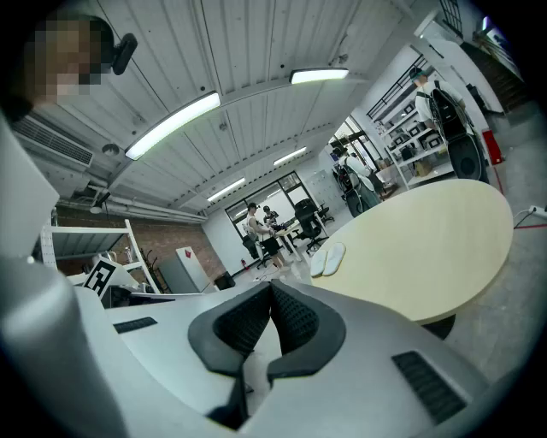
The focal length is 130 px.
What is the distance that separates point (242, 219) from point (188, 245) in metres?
1.989

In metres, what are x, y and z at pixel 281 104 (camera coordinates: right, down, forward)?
(0.179, -2.155, 2.033)

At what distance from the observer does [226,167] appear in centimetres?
312.9

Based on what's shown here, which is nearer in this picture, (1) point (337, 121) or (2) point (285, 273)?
(2) point (285, 273)

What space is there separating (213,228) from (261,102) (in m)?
4.176

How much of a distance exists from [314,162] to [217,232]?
470.2 cm

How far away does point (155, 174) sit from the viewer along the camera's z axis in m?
1.812

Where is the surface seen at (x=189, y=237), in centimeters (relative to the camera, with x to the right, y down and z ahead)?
(-252.5, 62.9, 352.7)

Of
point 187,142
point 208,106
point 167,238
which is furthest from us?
point 167,238

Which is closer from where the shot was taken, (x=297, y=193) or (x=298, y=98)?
(x=298, y=98)

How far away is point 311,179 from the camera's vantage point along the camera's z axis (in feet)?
15.993

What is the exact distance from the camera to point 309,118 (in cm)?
291.0

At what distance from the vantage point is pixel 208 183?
10.381 ft

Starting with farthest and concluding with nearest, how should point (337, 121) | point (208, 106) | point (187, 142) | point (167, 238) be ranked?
point (337, 121), point (167, 238), point (187, 142), point (208, 106)

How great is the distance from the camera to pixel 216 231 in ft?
14.916

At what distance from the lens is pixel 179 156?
6.093 feet

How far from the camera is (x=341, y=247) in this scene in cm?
65.0

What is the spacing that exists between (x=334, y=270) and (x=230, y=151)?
9.814ft

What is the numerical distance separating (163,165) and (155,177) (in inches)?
12.53

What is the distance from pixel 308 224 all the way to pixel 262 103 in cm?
250.7

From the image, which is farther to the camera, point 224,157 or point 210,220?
point 210,220

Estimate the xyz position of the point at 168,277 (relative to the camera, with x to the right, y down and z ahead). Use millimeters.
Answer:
(-1822, 1072, 1798)

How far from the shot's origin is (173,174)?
2.181 meters
